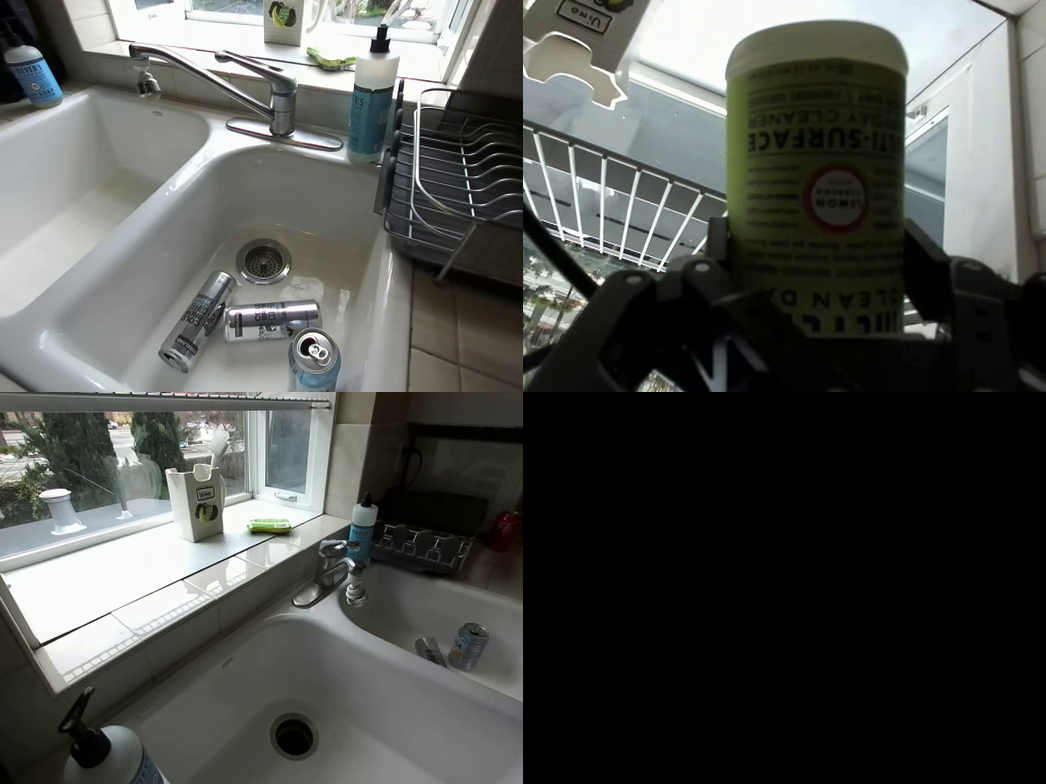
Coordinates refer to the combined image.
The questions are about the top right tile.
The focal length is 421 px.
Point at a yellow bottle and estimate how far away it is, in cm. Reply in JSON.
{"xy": [816, 159], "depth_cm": 12.9}
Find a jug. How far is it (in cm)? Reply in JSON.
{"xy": [606, 40], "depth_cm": 47.3}
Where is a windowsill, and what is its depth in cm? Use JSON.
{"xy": [934, 39], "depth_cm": 53.0}
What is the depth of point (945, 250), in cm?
45.9
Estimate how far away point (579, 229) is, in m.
0.481
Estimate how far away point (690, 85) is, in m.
0.719
